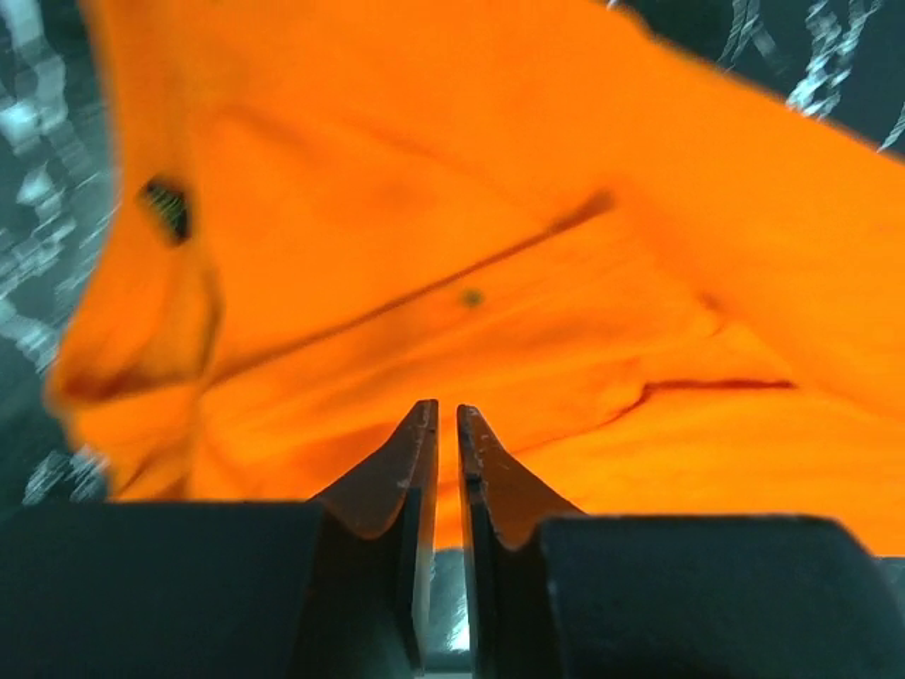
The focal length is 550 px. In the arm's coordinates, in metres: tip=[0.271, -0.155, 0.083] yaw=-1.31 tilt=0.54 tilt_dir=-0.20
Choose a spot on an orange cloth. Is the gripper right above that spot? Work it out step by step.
Orange cloth: at (516, 211)
Spot straight below the gripper: (408, 339)
Error right in the picture ≈ 0.040 m
Error up in the picture ≈ 0.044 m
Picture right, in the arm's axes = (cos(yaw), sin(yaw)) = (cos(-1.31), sin(-1.31)) = (0.258, -0.966)
Picture up, in the arm's axes = (-sin(yaw), cos(yaw)) = (0.966, 0.258)
Move = error right · picture right + error up · picture up = 0.040 · (0.258, -0.966) + 0.044 · (0.966, 0.258) = (0.053, -0.027) m
Goal = tip + move = (0.271, -0.155) + (0.053, -0.027) = (0.324, -0.182) m
Length of the move = √(0.053² + (-0.027)²) = 0.059 m
Lined up (within 0.02 m)? 0.059 ≥ 0.02, so no
